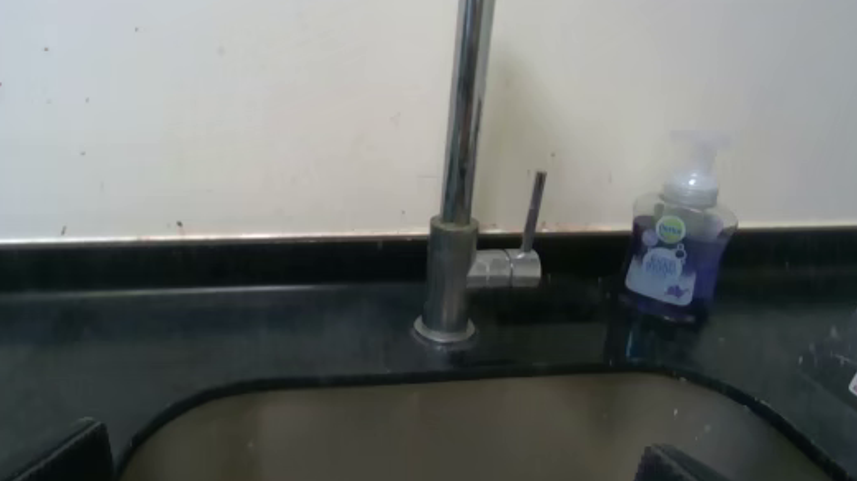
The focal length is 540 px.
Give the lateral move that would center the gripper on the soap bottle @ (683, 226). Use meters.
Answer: Right 0.254 meters
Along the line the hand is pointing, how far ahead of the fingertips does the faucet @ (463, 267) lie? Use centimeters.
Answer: 29.0 centimeters
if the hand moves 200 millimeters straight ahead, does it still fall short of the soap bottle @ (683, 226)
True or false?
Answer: True
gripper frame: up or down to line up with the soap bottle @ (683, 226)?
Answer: Down
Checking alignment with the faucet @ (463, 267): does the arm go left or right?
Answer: Right
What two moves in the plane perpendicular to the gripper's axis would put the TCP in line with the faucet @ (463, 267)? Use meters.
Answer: Right 0.064 meters, then down 0.116 meters
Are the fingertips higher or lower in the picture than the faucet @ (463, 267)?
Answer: Lower
